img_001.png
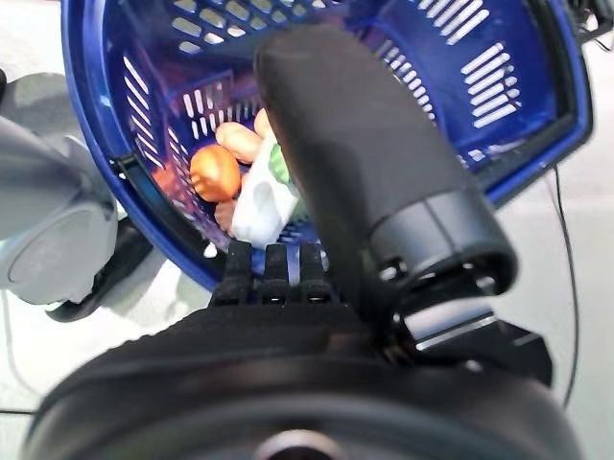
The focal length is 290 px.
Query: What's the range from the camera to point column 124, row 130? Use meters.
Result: about 0.206 meters
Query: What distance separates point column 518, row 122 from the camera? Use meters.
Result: about 0.347 meters
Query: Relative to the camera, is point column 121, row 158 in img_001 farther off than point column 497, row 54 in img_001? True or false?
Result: false
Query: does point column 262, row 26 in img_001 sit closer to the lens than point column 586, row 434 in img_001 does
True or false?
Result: true
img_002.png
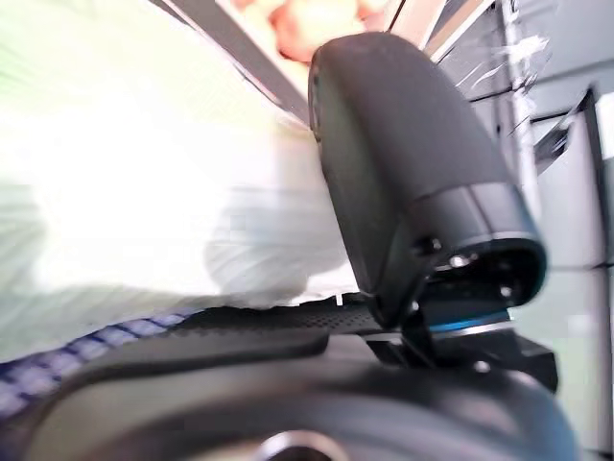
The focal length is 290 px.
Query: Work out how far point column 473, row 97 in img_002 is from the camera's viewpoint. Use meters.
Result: about 1.294 meters
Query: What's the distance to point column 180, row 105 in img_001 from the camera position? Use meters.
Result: about 0.363 meters
